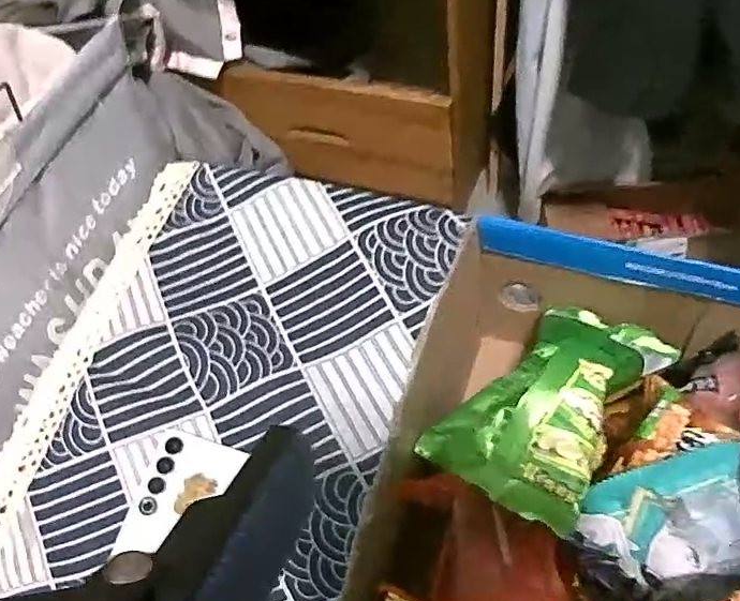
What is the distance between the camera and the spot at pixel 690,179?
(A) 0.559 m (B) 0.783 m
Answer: B
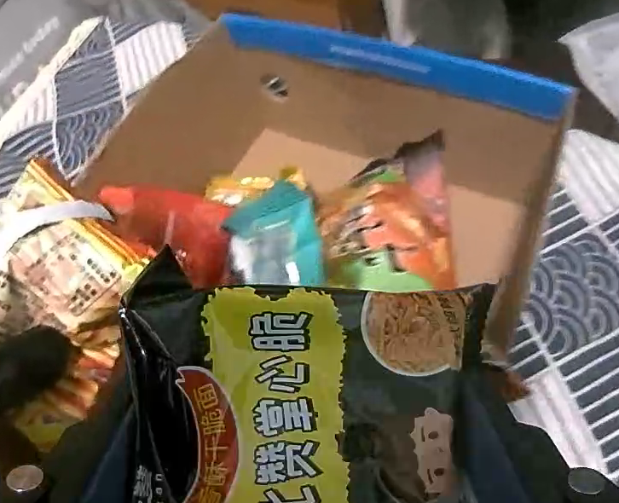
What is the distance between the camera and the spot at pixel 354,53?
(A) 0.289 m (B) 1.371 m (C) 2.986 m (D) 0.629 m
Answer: A
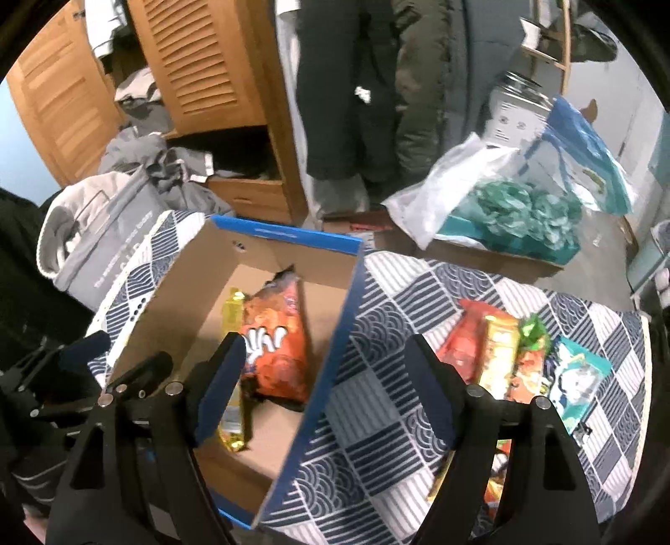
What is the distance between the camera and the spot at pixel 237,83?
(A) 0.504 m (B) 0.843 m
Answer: A
